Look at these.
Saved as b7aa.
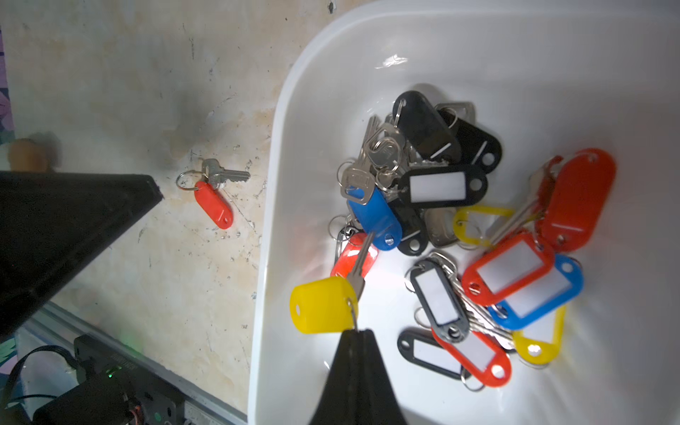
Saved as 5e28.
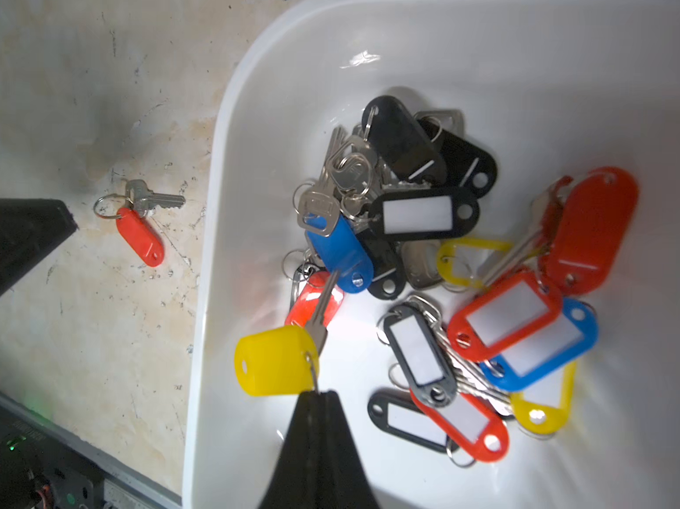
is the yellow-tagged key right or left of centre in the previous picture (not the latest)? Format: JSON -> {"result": "right"}
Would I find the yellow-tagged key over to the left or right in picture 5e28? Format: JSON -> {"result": "right"}
